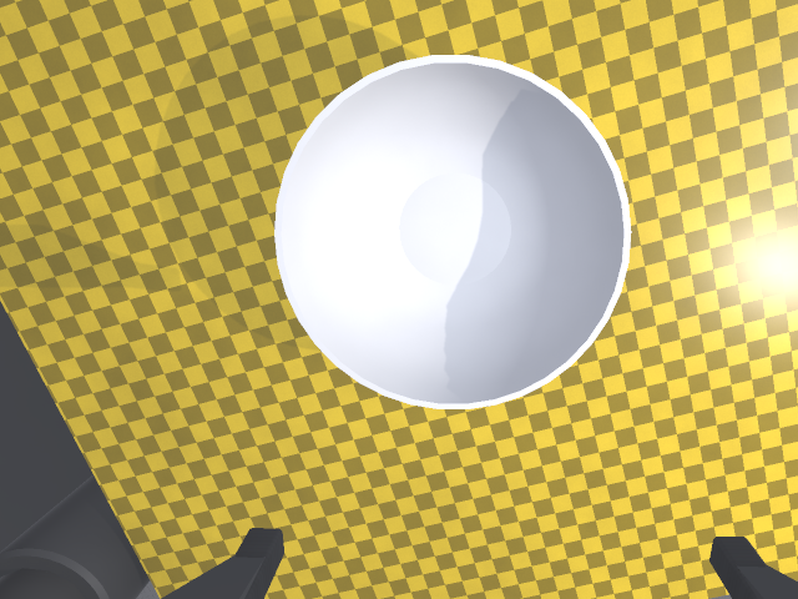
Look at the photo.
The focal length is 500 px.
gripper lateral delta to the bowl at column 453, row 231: left 1.4 centimetres
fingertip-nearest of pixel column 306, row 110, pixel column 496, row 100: pixel column 496, row 100
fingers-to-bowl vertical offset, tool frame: up 5.6 centimetres
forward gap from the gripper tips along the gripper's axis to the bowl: 16.8 centimetres
